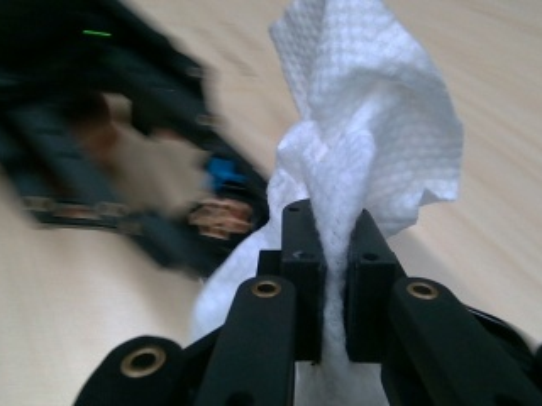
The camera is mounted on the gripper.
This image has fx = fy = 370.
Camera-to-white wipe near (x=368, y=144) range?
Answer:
88mm
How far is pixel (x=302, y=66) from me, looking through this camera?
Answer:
124mm
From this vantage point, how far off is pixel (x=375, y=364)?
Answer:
80mm
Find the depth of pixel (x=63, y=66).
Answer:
144mm
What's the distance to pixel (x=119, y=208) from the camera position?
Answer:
129mm
